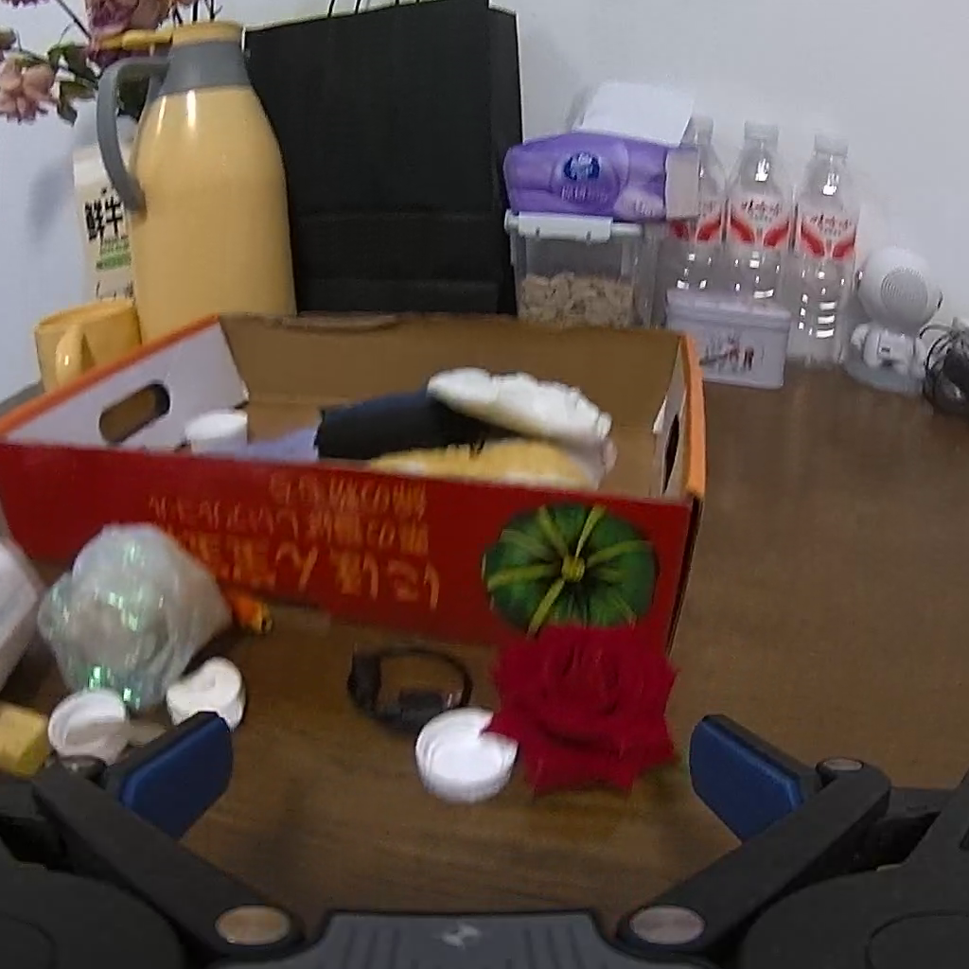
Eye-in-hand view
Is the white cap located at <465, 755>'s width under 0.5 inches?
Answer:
No
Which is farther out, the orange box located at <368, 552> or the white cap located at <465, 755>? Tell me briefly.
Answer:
The orange box lies farther out.
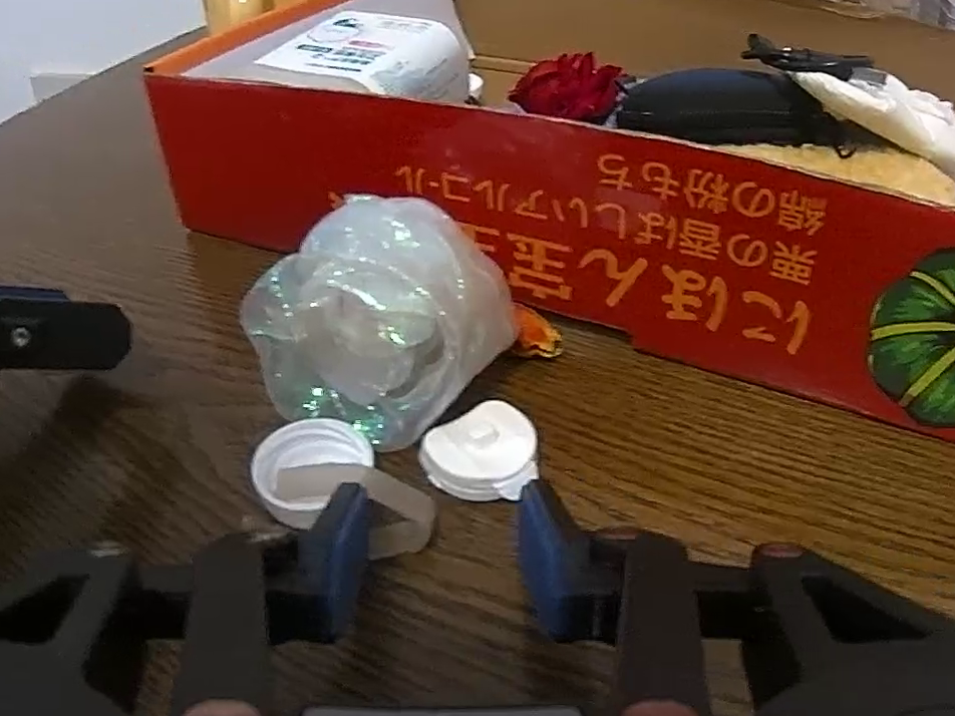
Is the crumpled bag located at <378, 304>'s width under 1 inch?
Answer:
No
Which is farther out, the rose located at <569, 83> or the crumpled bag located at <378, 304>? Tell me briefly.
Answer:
The rose lies farther out.
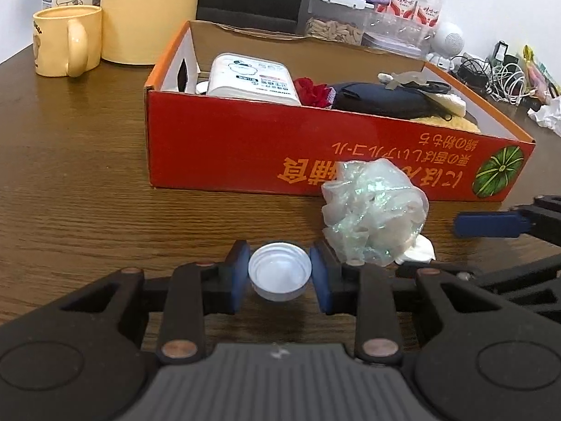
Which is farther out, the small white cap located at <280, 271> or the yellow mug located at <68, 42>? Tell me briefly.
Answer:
The yellow mug lies farther out.
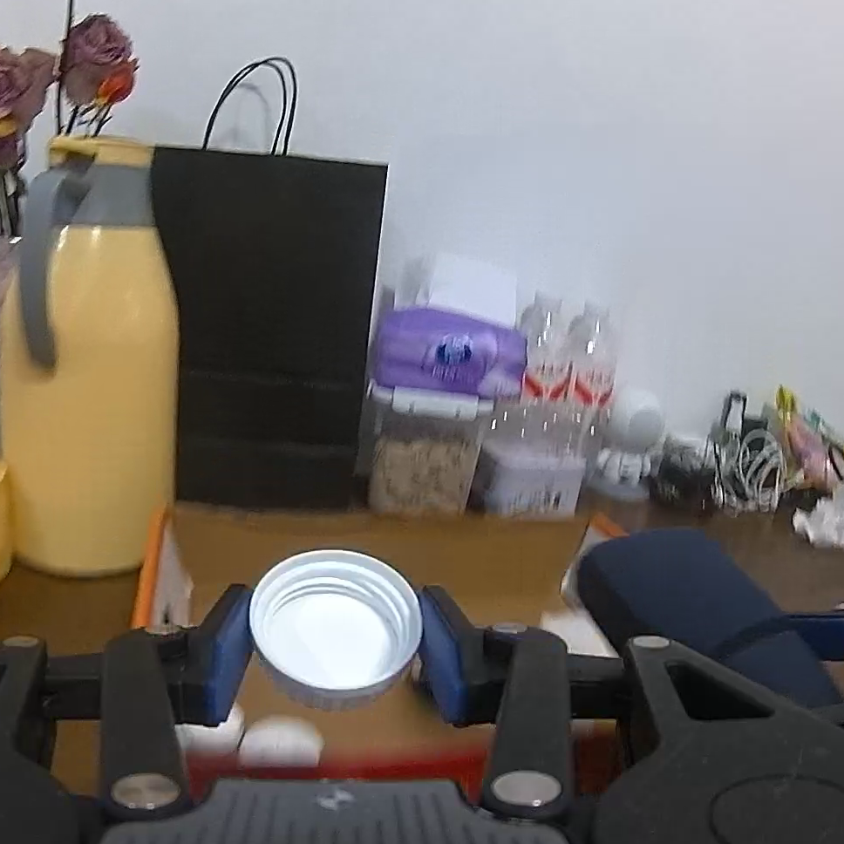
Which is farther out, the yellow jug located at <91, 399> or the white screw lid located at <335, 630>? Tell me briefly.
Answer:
The yellow jug lies farther out.
